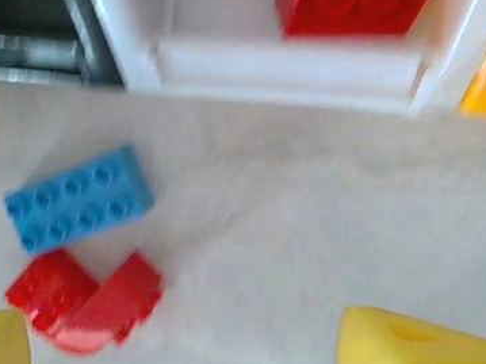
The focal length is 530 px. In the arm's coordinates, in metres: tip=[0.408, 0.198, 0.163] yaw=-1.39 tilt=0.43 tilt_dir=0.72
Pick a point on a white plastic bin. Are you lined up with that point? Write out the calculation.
White plastic bin: at (287, 65)
Spot straight below the gripper: (255, 182)
Gap right in the image: about 0.015 m
Gap up in the image: about 0.050 m
Image right, in the arm's axes = (cos(yaw), sin(yaw)) = (cos(-1.39), sin(-1.39)) = (0.180, -0.984)
Image up, in the arm's axes = (-sin(yaw), cos(yaw)) = (0.984, 0.180)
Move = gap right * image right + gap up * image up = 0.015 * (0.180, -0.984) + 0.050 * (0.984, 0.180) = (0.052, -0.006) m
New position = tip + move = (0.408, 0.198) + (0.052, -0.006) = (0.460, 0.192) m
Length of the move = sqrt(0.052^2 + (-0.006)^2) = 0.052 m
Lined up (within 0.02 m)? 0.052 >= 0.02, so no
